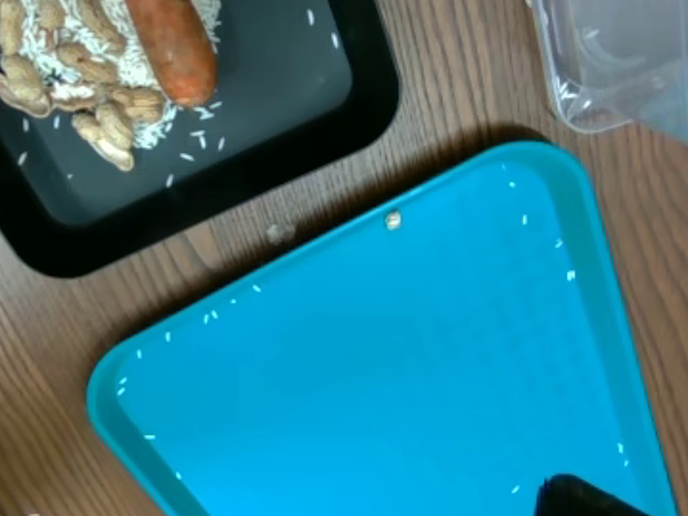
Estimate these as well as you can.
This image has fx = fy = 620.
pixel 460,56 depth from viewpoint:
32.0 cm
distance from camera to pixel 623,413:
44.7 cm
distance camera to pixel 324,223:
33.7 cm
